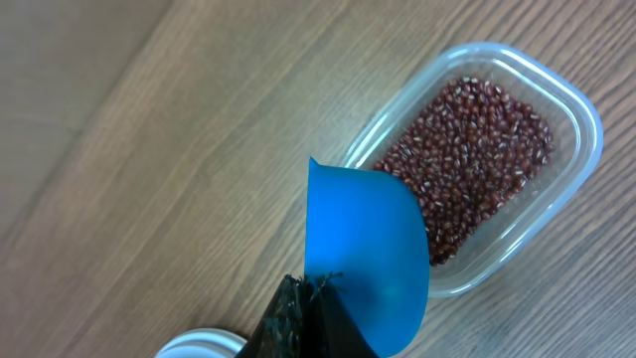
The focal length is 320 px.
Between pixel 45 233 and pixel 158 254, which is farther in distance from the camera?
pixel 45 233

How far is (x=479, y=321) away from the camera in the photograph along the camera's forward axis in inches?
10.16

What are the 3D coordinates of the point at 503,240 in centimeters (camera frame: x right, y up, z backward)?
(11.6, -3.9, -19.8)

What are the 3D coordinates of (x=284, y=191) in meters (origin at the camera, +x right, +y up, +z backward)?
(-0.029, -0.013, -0.308)

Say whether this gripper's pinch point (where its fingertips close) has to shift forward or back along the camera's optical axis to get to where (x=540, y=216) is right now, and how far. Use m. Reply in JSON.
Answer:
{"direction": "forward", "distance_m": 0.093}

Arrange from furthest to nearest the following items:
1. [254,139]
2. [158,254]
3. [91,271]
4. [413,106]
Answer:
[91,271] → [158,254] → [254,139] → [413,106]

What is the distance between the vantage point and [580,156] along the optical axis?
18.5 centimetres

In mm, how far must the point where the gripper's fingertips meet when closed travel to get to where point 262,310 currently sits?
238

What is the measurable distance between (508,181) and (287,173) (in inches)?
7.17

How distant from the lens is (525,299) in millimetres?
250

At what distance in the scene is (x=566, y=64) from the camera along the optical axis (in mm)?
250

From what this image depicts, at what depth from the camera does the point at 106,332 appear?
35.6 cm

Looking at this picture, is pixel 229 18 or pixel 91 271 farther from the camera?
pixel 91 271

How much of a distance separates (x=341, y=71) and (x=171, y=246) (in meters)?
0.25

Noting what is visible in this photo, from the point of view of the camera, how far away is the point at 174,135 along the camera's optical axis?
13.56 inches

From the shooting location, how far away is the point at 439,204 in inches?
9.39

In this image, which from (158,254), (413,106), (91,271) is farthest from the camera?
(91,271)

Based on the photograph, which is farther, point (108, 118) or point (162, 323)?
point (108, 118)

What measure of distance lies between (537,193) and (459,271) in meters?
0.07

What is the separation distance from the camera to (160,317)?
338 mm

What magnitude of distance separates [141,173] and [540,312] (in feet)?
1.30

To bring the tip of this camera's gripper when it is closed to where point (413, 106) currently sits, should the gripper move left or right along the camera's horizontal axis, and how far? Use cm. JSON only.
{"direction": "right", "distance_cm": 6.8}

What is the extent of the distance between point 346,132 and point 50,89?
30.1cm

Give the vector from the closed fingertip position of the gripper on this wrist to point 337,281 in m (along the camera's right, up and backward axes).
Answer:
(0.007, 0.002, -0.006)

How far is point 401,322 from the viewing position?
0.10 m

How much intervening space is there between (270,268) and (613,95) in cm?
31.3

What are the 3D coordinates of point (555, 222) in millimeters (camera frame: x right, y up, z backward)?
(186, -35, -247)
